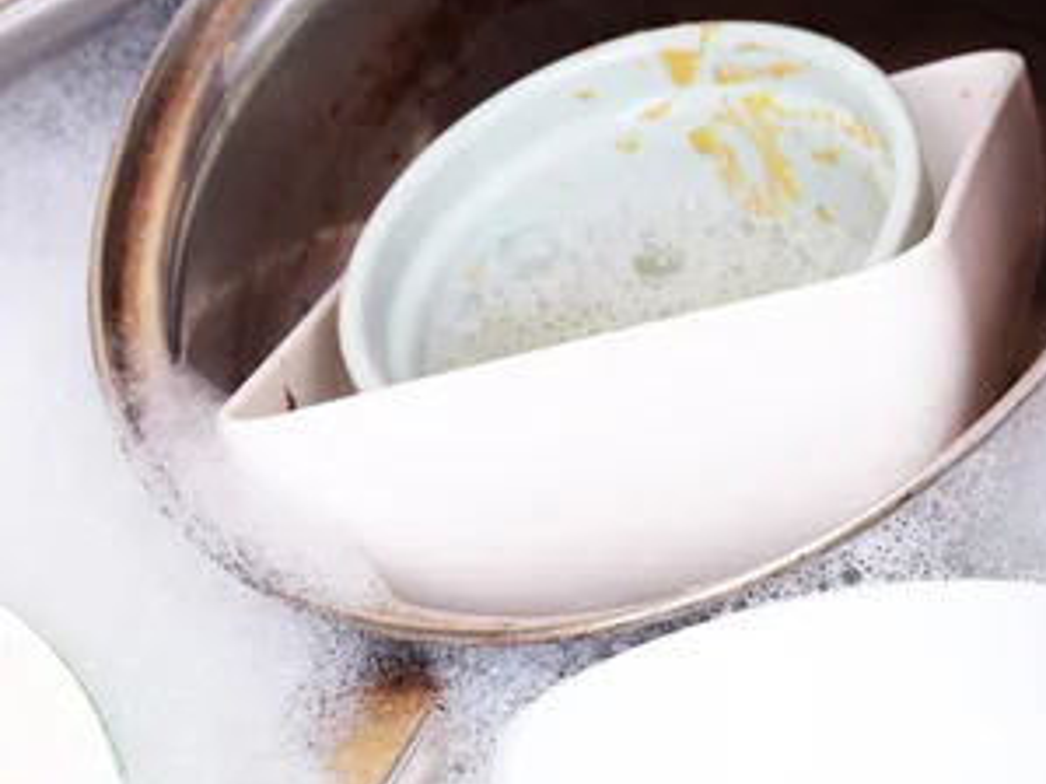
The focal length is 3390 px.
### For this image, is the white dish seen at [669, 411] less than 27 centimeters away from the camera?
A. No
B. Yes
A. No

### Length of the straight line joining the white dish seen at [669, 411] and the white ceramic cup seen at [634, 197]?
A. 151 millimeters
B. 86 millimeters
B. 86 millimeters

